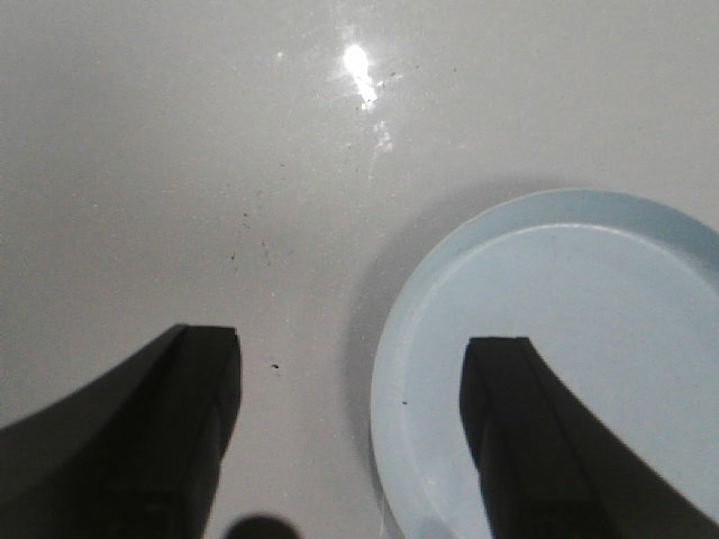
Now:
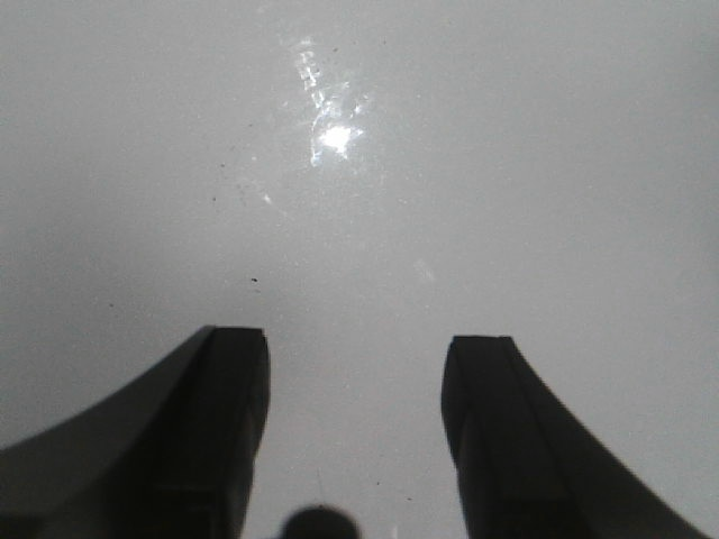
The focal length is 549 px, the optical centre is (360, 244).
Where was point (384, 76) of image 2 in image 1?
[454, 111]
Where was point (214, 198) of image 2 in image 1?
[234, 255]
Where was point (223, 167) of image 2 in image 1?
[246, 215]
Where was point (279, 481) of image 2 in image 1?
out of view
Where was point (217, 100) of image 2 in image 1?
[244, 123]
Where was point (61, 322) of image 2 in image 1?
[47, 397]
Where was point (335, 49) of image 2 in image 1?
[395, 67]
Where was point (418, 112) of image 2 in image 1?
[492, 164]
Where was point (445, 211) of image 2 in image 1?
[514, 300]
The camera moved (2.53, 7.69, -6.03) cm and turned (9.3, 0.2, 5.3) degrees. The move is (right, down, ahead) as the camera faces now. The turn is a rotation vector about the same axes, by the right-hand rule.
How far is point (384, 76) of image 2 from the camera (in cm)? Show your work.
Same point in image 1: (454, 111)
Lens distortion: small
Corrected for the turn = (454, 111) rotated by (-9.3, -0.2, -5.3) degrees = (441, 195)
Shift in y = 195 - 76 = 119 px
Pixels from centre = 195 - 244 = -49 px
Depth = (focal length * move down - pixels from centre * move ahead) / shift = (549 * 7.69 - (-49) * (-6.03)) / 119 = (4221.81 - 295.47) / 119 = 3926.34 / 119 = 33.0 cm
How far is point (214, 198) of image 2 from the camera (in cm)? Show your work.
Same point in image 1: (234, 255)
Lens distortion: small
Corrected for the turn = (234, 255) rotated by (-9.3, -0.2, -5.3) degrees = (235, 357)
Shift in y = 357 - 198 = 159 px
Pixels from centre = 357 - 244 = 113 px
Depth = (focal length * move down - pixels from centre * move ahead) / shift = (549 * 7.69 - 113 * (-6.03)) / 159 = (4221.81 - (-681.39)) / 159 = 4903.2 / 159 = 30.8 cm
